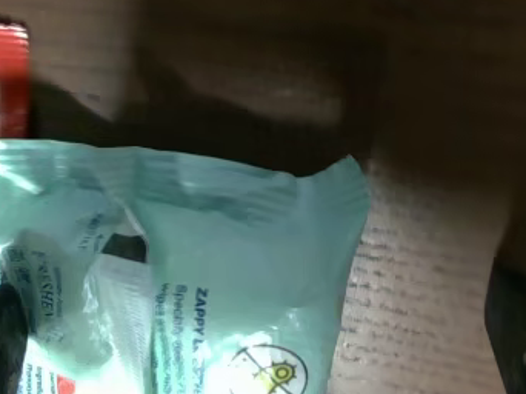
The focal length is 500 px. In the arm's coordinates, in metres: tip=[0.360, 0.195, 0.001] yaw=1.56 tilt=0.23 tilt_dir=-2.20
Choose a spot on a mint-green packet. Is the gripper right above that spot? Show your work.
Mint-green packet: at (249, 230)
Going straight down, the gripper lands at: (241, 320)
Error right in the picture ~ 0.003 m
Error up in the picture ~ 0.022 m
Picture right, in the arm's axes = (cos(yaw), sin(yaw)) = (cos(1.56), sin(1.56)) = (0.011, 1.000)
Picture up, in the arm's axes = (-sin(yaw), cos(yaw)) = (-1.000, 0.011)
Move = error right * picture right + error up * picture up = 0.003 * (0.011, 1.000) + 0.022 * (-1.000, 0.011) = (-0.022, 0.003) m
New position = tip + move = (0.360, 0.195) + (-0.022, 0.003) = (0.338, 0.198) m
Length of the move = sqrt((-0.022)**2 + 0.003**2) = 0.022 m
Lined up (within 0.02 m)? 0.022 >= 0.02, so no
